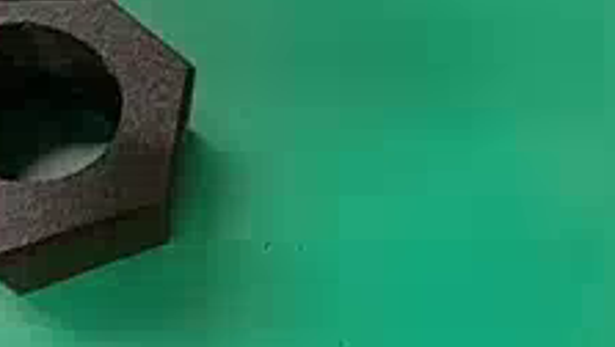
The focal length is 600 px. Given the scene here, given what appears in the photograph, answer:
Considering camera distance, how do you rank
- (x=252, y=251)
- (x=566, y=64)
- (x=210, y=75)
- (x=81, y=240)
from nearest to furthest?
(x=81, y=240) → (x=252, y=251) → (x=210, y=75) → (x=566, y=64)

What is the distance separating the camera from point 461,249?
258 millimetres

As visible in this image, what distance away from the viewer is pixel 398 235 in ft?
0.832

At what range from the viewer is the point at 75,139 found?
233 mm

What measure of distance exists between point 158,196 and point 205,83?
0.085 meters

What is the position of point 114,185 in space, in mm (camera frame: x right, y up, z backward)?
(-55, -4, -184)

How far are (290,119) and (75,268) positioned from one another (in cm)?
10.3

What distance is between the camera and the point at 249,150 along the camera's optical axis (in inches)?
9.95

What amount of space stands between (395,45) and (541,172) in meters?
0.094

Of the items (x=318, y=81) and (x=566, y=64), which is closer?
(x=318, y=81)

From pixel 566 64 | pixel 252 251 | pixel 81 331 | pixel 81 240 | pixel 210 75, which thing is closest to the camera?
pixel 81 240

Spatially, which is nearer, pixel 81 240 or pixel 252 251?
pixel 81 240

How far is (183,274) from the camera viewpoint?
230 mm

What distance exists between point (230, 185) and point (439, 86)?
11.1cm

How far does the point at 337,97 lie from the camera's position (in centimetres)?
27.0

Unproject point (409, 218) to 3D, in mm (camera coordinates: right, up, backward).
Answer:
(45, -20, -258)

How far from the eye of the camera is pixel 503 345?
0.810ft

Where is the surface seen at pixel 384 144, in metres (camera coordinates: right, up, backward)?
(0.035, 0.013, -0.267)

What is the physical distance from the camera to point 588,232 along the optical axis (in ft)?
0.905

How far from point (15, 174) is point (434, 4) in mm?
200

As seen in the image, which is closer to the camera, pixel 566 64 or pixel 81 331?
pixel 81 331

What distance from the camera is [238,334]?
227mm

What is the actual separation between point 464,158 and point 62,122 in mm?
167
